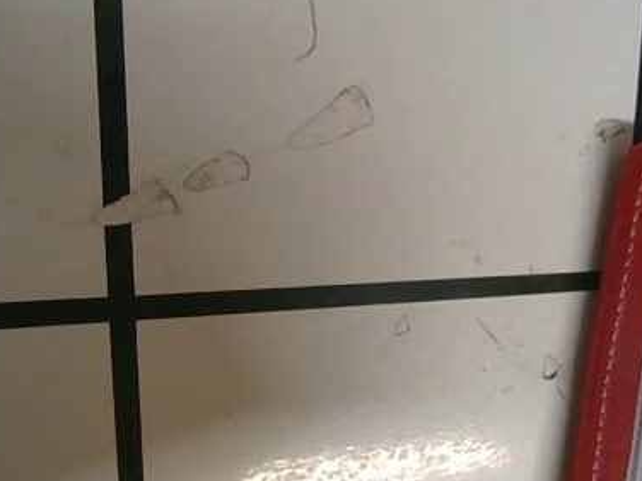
Of the surface at (542, 301) and the surface at (110, 147), which one is farther from the camera?
Answer: the surface at (542, 301)
What distance separates the surface at (101, 147) from the surface at (212, 379)?
Answer: 4.0 cm
I need the actual distance from the surface at (444, 173) to the surface at (110, 147), not the on-screen one.
Answer: 5.6 cm
Report the depth value at the surface at (444, 173).
Answer: 12.1 cm
